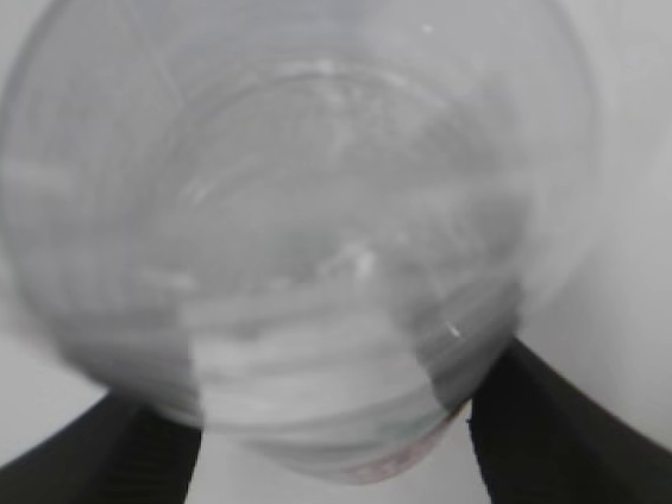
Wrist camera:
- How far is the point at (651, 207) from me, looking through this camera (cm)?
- approx. 18.5 cm
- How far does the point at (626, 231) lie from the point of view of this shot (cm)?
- approx. 18.3 cm
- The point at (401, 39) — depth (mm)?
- approx. 219 mm
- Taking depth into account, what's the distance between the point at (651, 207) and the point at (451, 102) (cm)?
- approx. 7.4 cm
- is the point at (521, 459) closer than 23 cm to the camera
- yes
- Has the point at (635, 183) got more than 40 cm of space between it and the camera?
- no
